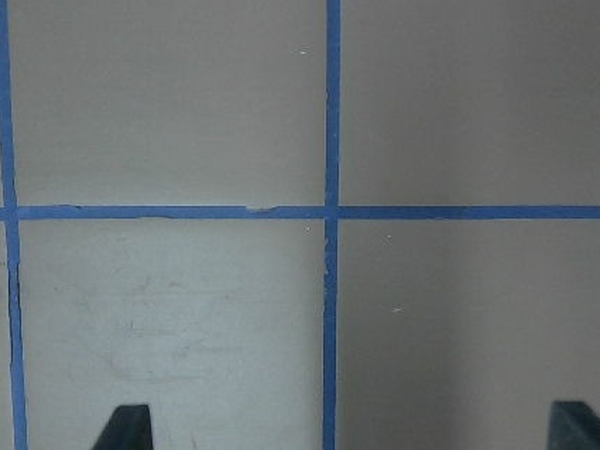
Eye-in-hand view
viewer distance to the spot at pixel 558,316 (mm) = 496
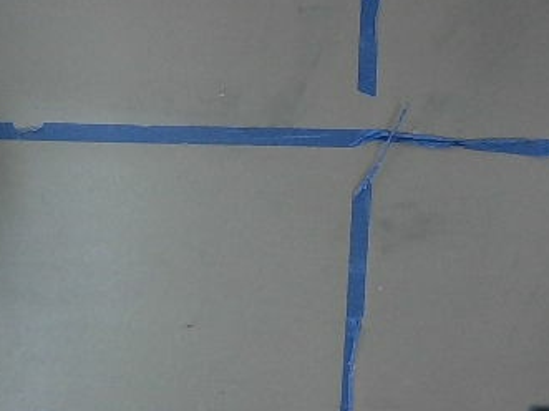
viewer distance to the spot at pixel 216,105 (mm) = 406
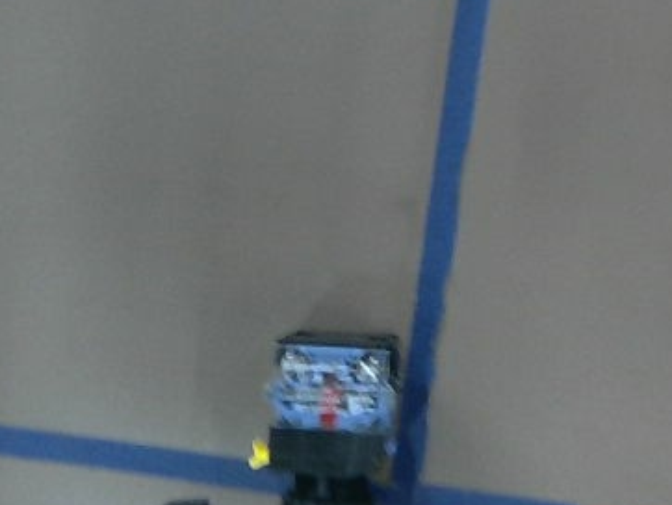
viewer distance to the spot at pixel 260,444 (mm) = 273
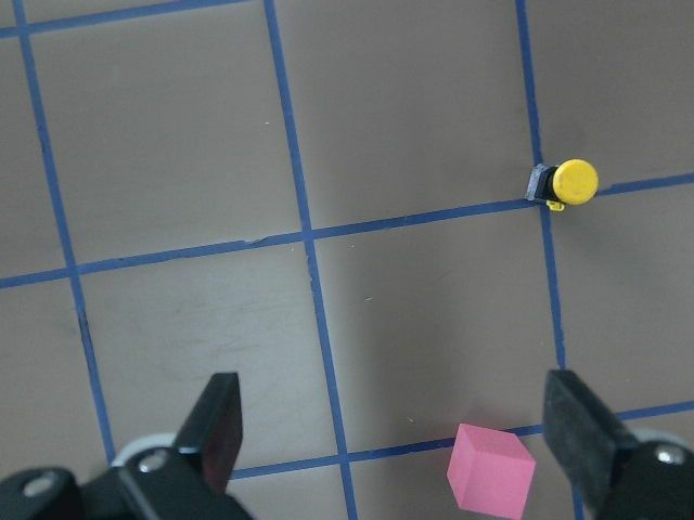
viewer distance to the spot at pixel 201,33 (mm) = 485
